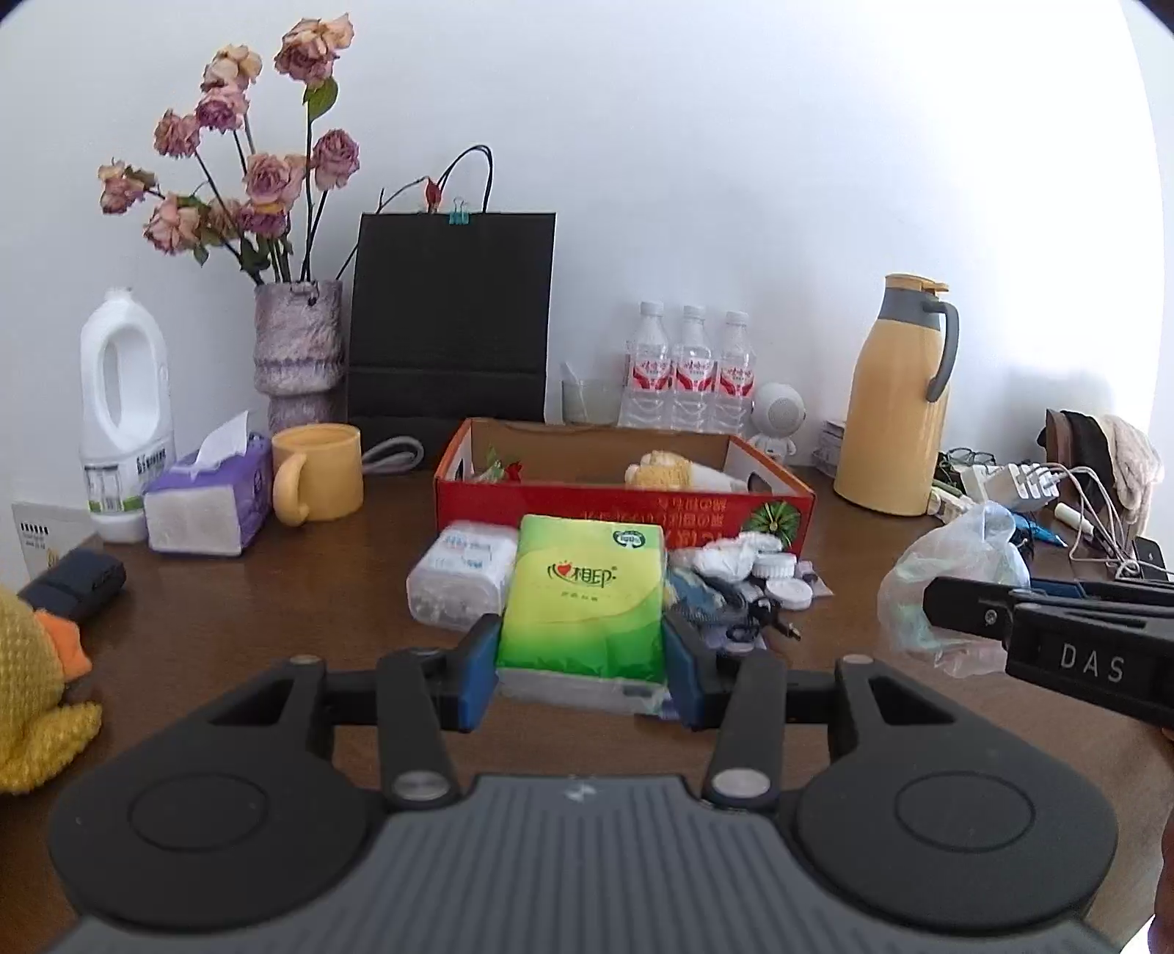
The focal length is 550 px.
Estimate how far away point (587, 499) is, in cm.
44.0
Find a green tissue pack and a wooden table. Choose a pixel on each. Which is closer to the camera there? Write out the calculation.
Green tissue pack: pixel (582, 599), depth ≈ 15.6 cm
Wooden table: pixel (257, 609), depth ≈ 34.4 cm
Comparison: 15.6 < 34.4
Closer to the camera: green tissue pack
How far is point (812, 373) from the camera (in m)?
0.806
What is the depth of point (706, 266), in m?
0.741
